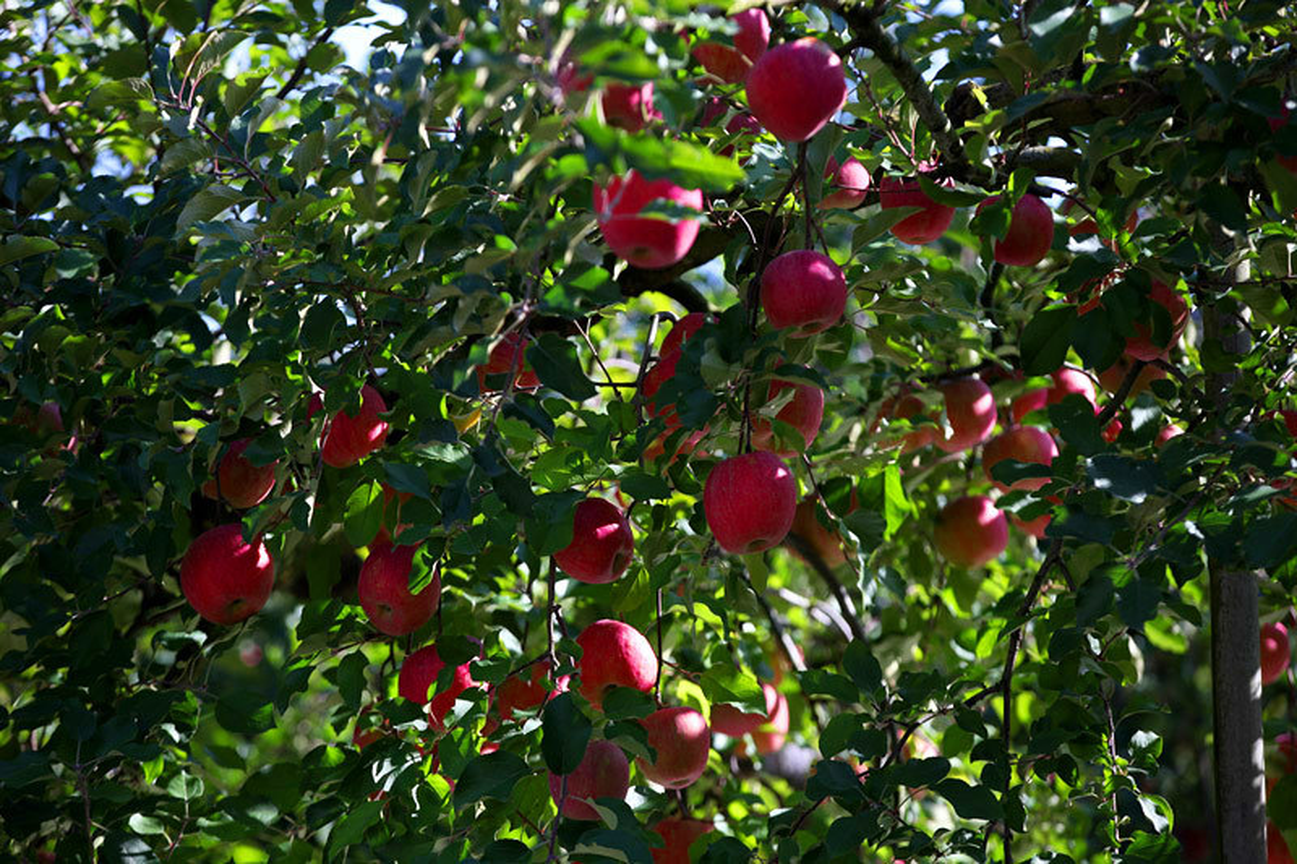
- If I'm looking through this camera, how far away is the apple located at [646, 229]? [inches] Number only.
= 56.0
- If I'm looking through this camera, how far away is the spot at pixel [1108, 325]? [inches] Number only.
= 67.5
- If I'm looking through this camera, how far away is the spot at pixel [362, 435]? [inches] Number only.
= 73.7
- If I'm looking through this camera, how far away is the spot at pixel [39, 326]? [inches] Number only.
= 72.3
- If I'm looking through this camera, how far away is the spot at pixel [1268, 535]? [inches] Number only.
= 58.0
